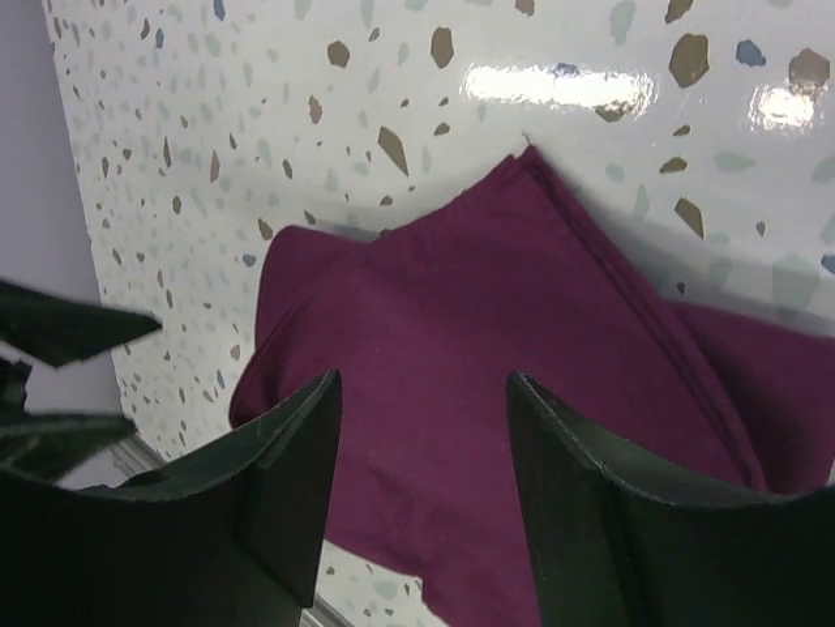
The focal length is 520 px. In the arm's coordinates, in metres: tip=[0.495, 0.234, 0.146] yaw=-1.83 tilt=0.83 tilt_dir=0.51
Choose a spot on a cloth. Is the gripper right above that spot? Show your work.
Cloth: at (505, 281)
Where the gripper would land: (549, 313)
Gap right in the picture ≈ -0.025 m
Gap up in the picture ≈ 0.008 m
Picture right, in the arm's axes = (cos(yaw), sin(yaw)) = (cos(-1.83), sin(-1.83)) = (-0.256, -0.967)
Picture up, in the arm's axes = (-sin(yaw), cos(yaw)) = (0.967, -0.256)
Move = gap right × picture right + gap up × picture up = -0.025 × (-0.256, -0.967) + 0.008 × (0.967, -0.256) = (0.014, 0.022) m
New position = tip + move = (0.495, 0.234) + (0.014, 0.022) = (0.509, 0.256) m
Distance to move = √(0.014² + 0.022²) = 0.026 m
Lined up (within 0.02 m)? 0.026 ≥ 0.02, so no
